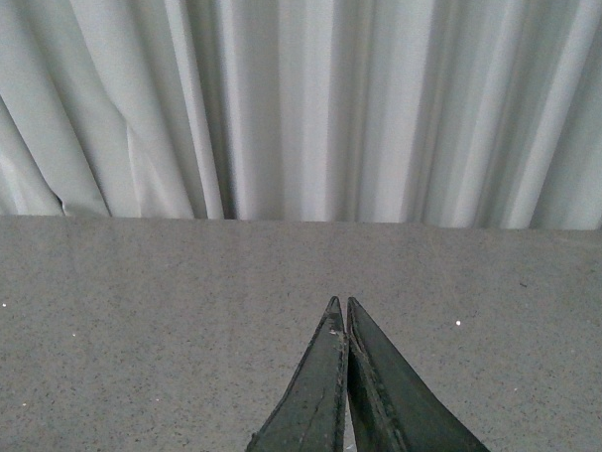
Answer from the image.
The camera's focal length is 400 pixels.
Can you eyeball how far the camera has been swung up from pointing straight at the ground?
Approximately 59°

